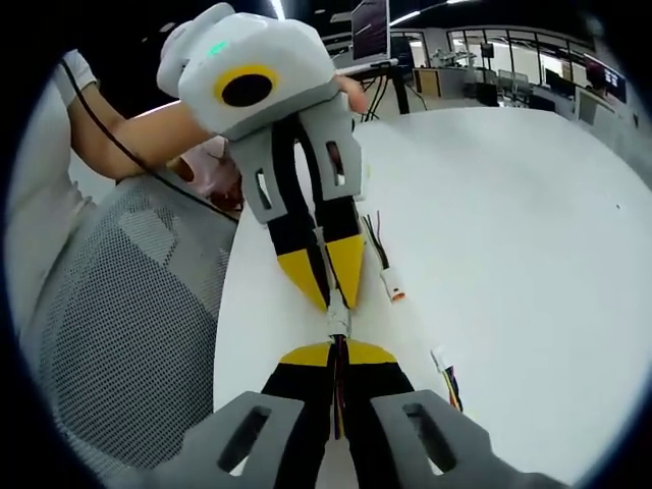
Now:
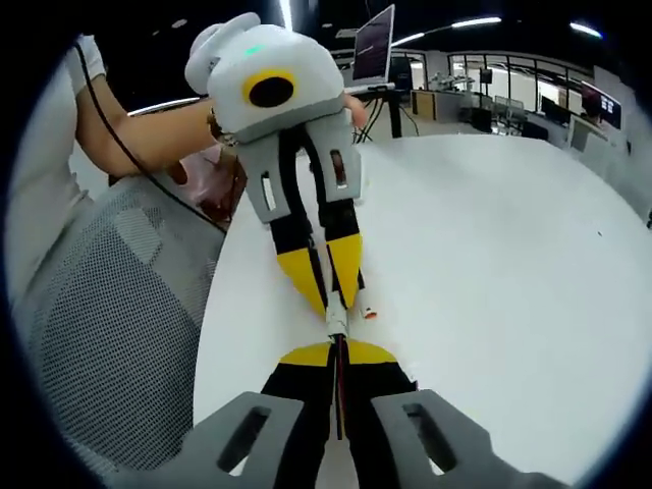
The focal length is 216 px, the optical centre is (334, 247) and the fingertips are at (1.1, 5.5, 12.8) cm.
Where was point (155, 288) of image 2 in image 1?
[169, 285]
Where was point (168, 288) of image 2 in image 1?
[183, 284]
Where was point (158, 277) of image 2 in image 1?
[171, 274]
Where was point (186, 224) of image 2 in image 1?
[197, 218]
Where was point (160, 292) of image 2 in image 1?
[175, 289]
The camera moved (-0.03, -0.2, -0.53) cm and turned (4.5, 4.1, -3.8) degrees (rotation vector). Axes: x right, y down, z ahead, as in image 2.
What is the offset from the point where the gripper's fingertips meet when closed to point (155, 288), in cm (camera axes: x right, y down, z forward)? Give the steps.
Same point in image 1: (169, 285)
Lens distortion: too large to triangulate
Estimated depth ≈ 18.1 cm
Right of the camera ≈ -20.5 cm
Down from the camera ≈ 4.7 cm
From the fingertips = (right, down, depth) − fingertips = (-20.5, 4.7, 18.1) − (1.1, 5.5, 12.8) = (-21.6, -0.8, 5.3) cm
Between the fingers? no
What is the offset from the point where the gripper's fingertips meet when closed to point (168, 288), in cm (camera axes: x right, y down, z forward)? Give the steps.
Same point in image 1: (183, 284)
Lens distortion: too large to triangulate
Estimated depth ≈ 19.7 cm
Right of the camera ≈ -19.6 cm
Down from the camera ≈ 4.9 cm
From the fingertips = (right, down, depth) − fingertips = (-19.6, 4.9, 19.7) − (1.1, 5.5, 12.8) = (-20.7, -0.6, 6.9) cm
Between the fingers? no
